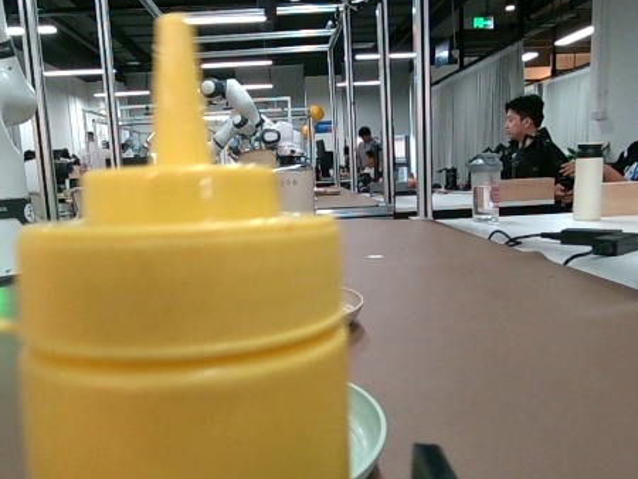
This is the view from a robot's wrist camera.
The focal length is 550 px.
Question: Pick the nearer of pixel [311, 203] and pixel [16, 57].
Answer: Pixel [16, 57] is closer.

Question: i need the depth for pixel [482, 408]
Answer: Somewhere near 38.9 cm.

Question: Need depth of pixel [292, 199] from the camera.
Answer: Close to 120.7 cm.

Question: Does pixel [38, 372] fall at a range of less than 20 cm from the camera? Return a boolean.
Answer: true

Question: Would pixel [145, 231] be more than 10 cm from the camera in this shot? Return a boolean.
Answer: false

